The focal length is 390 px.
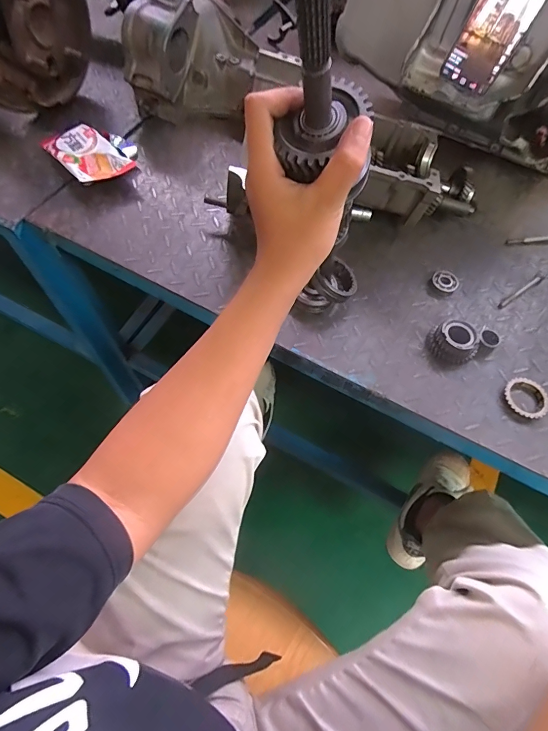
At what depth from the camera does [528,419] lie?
1.620 feet

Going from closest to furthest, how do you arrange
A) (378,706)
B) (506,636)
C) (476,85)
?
(506,636), (378,706), (476,85)

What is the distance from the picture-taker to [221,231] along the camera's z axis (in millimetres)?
606

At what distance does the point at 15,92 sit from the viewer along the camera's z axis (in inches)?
24.60

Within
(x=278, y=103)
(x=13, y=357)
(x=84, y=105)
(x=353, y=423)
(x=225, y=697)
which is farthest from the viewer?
(x=13, y=357)

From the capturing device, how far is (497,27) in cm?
49.0

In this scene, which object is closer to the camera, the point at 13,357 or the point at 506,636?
the point at 506,636

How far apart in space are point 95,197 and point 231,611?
68.2 cm

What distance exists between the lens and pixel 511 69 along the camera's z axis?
529 mm

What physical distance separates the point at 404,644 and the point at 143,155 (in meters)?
0.775

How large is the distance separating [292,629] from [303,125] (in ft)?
2.219

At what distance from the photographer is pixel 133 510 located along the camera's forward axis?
1.040ft

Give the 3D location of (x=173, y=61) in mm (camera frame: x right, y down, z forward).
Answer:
(-166, -500, 643)

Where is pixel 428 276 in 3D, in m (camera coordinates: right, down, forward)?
(0.235, -0.134, 0.592)

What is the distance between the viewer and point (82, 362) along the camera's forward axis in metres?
1.237

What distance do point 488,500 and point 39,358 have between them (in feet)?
4.061

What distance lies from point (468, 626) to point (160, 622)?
0.297 meters

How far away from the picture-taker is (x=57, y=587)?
26.0 centimetres

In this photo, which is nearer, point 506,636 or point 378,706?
point 506,636

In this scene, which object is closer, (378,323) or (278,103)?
(278,103)

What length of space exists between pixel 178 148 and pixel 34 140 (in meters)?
0.259

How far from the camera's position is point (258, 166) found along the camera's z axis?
296 millimetres

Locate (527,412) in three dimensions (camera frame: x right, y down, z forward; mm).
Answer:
(323, 60, 498)
